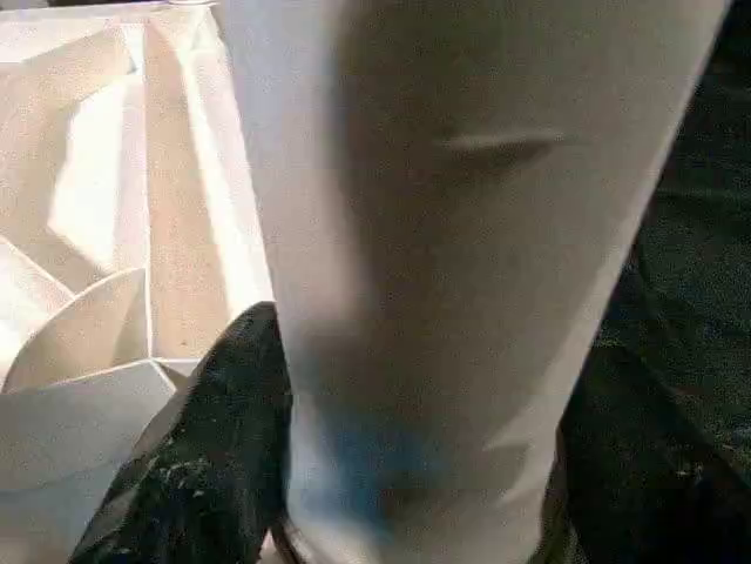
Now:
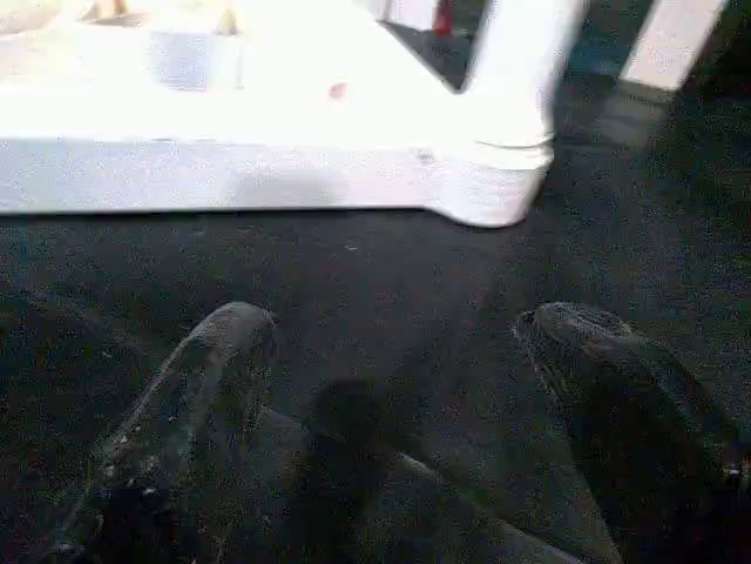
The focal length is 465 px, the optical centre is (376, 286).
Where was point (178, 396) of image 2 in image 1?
on the gripper
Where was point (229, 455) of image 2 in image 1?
on the gripper
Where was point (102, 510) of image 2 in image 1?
on the gripper
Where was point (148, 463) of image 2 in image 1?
on the gripper
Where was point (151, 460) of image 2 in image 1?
on the gripper
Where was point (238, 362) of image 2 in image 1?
on the gripper
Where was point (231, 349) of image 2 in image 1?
on the gripper
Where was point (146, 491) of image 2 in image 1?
on the gripper
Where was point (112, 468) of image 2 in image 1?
on the gripper
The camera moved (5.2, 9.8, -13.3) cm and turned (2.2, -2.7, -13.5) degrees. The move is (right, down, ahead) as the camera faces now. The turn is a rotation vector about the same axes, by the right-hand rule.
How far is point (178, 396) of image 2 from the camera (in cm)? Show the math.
Match in image 1: it moves with the camera, so can't triangulate
Depth ≈ 7.1 cm
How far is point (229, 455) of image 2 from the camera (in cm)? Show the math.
Match in image 1: it moves with the camera, so can't triangulate
Depth ≈ 7.5 cm
